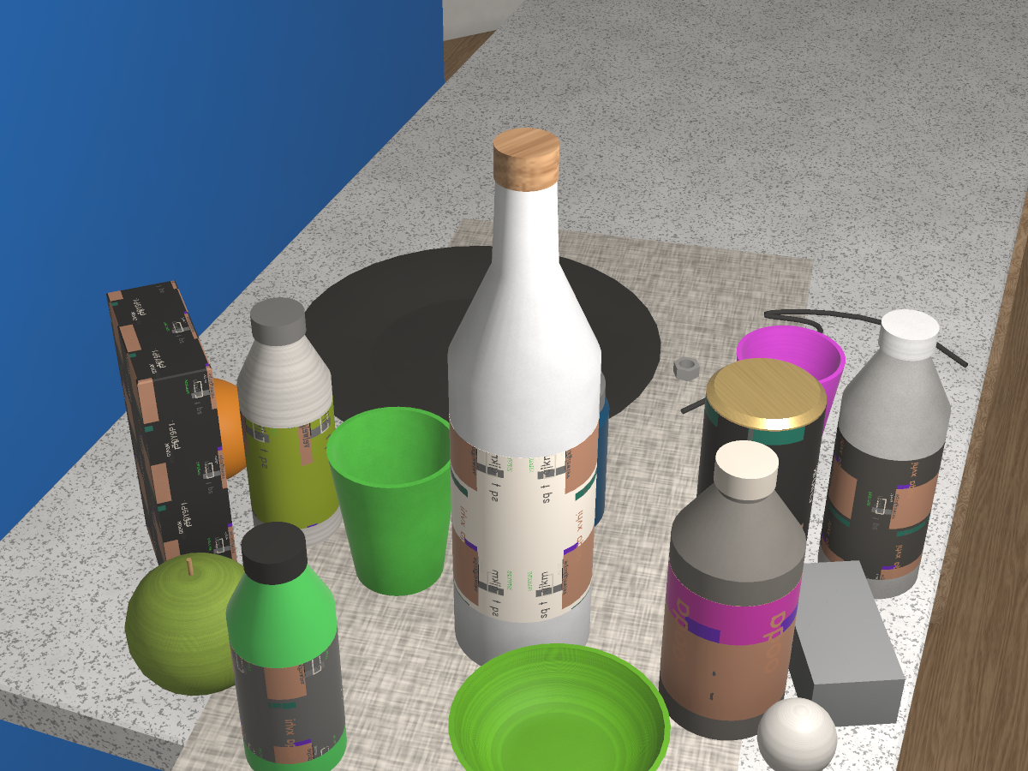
Report the depth value at the block at (844, 648). A rough figure will do.
=> 827 mm.
How much distance lies between the cup at (396, 514) and the block at (844, 648), point to point? A rough figure will do.
=> 249 mm.
the depth at the surface at (484, 671)? A rough figure will do.
=> 819 mm.
